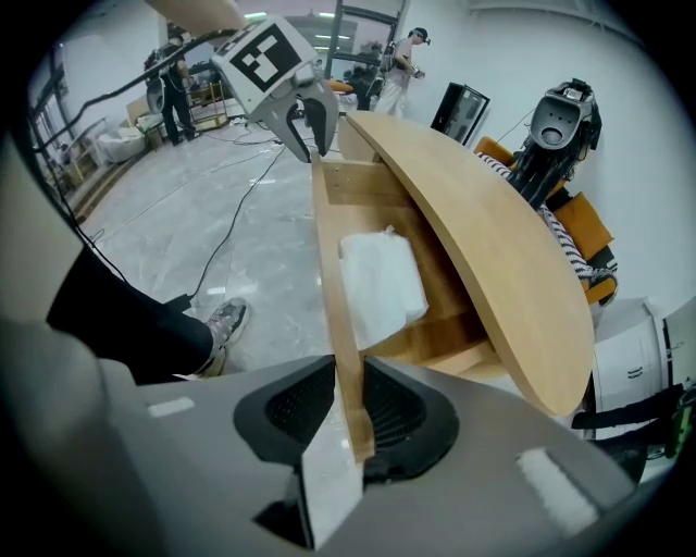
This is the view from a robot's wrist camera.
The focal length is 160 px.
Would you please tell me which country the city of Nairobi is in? Nairobi is in Kenya.
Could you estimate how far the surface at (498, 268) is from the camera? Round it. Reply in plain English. Roughly 13 cm from the viewpoint.
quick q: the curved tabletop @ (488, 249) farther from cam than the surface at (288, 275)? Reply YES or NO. NO
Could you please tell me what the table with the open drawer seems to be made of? It seems to be made of light-coloured wood.
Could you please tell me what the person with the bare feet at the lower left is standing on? The foot visible at the lower left is actually wearing a shoe, and it is on a shiny, pale floor.
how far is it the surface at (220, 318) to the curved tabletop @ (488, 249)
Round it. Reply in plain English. approx 62 cm
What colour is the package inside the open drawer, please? The package in the drawer is white.
